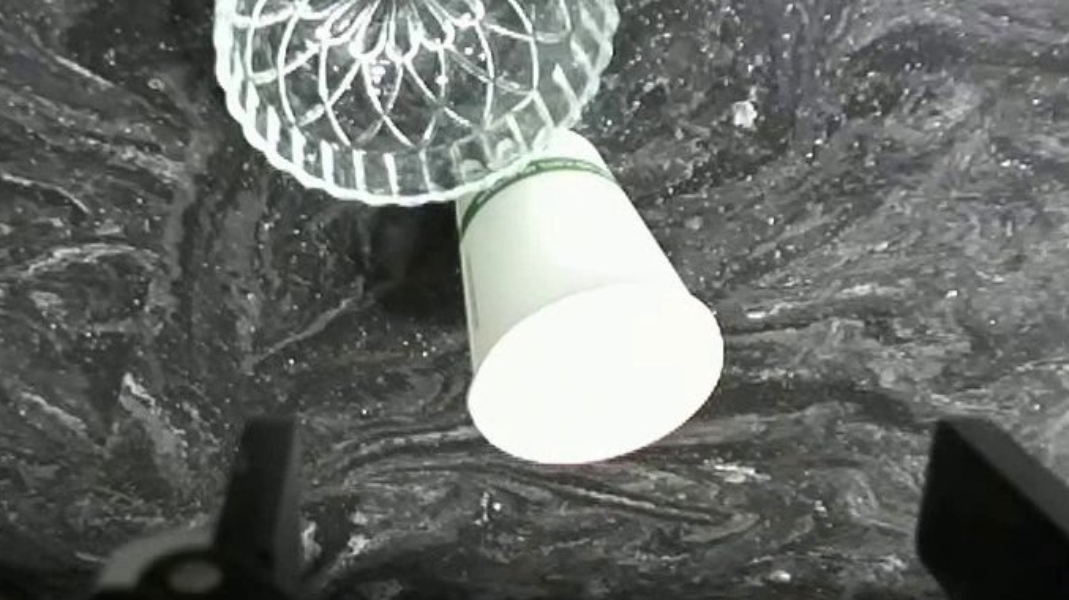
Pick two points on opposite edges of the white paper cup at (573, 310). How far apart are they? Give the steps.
Physical size ≈ 7.9 cm
Edges: (473, 382), (659, 249)
Apparent size = √((659 - 473)² + (382 - 249)²) = 229 px
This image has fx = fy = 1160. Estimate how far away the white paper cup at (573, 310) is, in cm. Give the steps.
Distance from the camera = focal length × physical size / apparent size = 1160 × 7.9 / 229 = 40.0 cm
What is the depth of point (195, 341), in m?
0.52
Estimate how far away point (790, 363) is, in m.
0.59
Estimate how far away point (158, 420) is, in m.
0.55
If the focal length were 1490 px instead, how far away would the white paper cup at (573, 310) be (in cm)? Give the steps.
Distance from the camera = focal length × physical size / apparent size = 1490 × 7.9 / 229 = 51.4 cm
